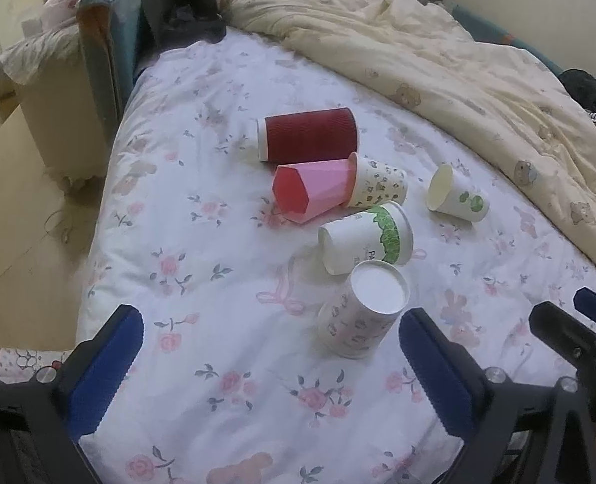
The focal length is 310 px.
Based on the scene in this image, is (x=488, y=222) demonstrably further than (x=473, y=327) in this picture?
Yes

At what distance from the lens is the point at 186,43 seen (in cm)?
62.3

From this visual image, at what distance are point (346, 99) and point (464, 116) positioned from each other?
0.245 meters

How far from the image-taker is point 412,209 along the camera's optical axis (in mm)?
410

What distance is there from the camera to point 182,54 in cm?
56.6

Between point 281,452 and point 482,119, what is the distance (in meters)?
0.627

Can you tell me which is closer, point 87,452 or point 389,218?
point 87,452

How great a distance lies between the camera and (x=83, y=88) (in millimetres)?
555

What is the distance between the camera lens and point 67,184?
2.851 ft

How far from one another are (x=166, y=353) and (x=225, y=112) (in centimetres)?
39.4

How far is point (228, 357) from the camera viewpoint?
242 millimetres

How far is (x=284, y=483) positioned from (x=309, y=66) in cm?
76.5

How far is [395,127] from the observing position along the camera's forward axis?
0.542 metres

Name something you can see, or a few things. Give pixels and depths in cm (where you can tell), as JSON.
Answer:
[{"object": "pink faceted cup", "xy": [311, 193], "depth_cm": 31.7}, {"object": "white floral sheet", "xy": [217, 375], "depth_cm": 22.8}, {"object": "green band", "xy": [389, 232]}, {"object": "dark red ribbed cup", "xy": [309, 135], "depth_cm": 37.6}, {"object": "bear-print cup", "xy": [380, 185], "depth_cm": 35.3}]

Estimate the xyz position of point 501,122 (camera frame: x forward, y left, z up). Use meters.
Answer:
(0.533, -0.454, 0.248)

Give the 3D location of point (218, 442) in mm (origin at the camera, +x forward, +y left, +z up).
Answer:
(195, 57, -156)

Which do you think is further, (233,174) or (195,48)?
(195,48)

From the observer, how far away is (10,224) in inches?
30.09
